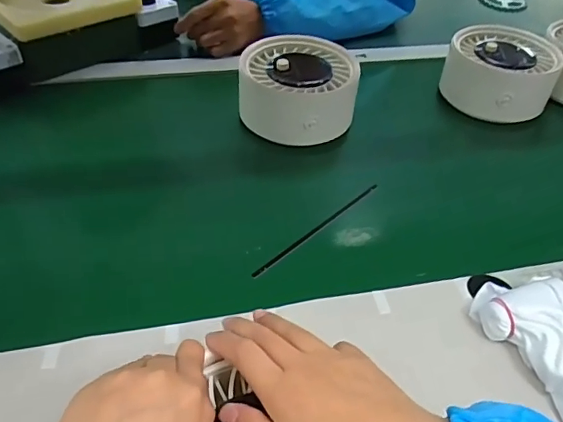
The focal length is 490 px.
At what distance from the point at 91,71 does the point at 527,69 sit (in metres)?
0.567

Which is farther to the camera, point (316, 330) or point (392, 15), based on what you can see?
point (392, 15)

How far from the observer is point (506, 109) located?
2.020 feet

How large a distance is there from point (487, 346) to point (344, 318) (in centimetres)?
11.5

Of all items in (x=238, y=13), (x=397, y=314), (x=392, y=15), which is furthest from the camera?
(x=392, y=15)

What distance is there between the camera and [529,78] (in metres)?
0.602

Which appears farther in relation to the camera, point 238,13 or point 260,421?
point 238,13

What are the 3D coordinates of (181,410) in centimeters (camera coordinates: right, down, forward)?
(-4.6, 9.2, 22.7)

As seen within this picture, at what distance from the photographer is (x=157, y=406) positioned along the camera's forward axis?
0.222m

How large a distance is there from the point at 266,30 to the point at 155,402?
25.17 inches

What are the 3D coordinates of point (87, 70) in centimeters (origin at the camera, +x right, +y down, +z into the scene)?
(-25.9, -18.8, 66.2)

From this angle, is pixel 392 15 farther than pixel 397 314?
Yes

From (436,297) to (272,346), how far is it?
0.199 m

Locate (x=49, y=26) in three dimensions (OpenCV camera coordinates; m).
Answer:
(-0.291, -0.231, 0.620)

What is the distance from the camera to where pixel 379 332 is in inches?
15.98

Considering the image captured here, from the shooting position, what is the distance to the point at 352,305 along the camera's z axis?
41.2 centimetres

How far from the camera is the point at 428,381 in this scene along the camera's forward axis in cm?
38.6

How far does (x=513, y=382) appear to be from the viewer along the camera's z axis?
372 millimetres

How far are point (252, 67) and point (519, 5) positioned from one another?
635 millimetres

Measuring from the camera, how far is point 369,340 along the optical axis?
1.321ft

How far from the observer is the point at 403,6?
79.4 cm

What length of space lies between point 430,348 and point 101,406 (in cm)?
27.1

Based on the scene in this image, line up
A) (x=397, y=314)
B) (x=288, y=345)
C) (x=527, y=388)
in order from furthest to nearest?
(x=397, y=314) > (x=527, y=388) > (x=288, y=345)
